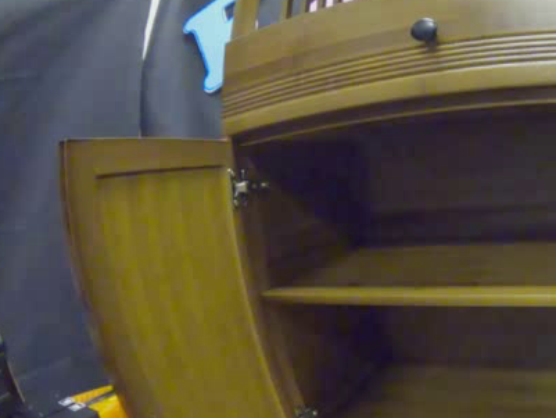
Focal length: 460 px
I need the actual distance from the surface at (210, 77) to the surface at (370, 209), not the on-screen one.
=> Around 53.9 centimeters.
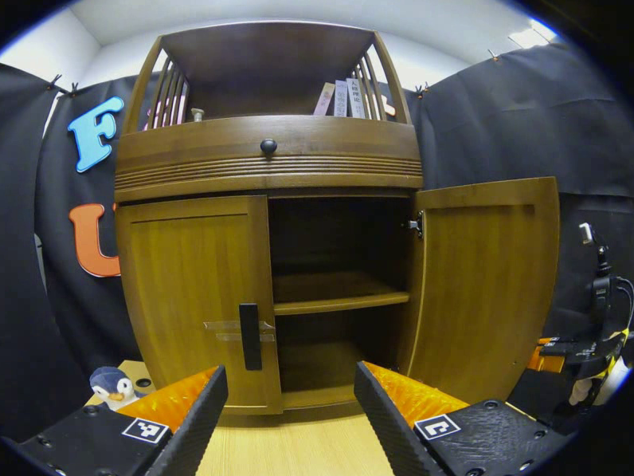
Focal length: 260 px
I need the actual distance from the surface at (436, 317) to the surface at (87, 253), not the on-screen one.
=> Around 102.8 centimeters.
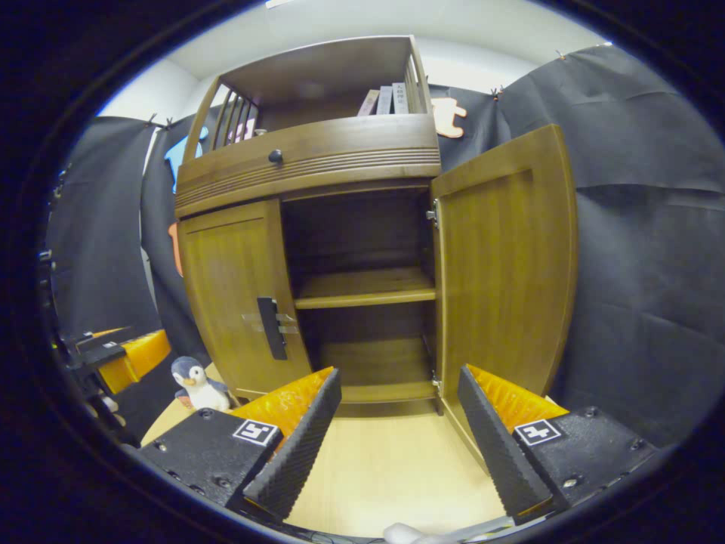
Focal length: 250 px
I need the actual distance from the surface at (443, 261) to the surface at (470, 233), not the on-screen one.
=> Around 11.1 centimeters.
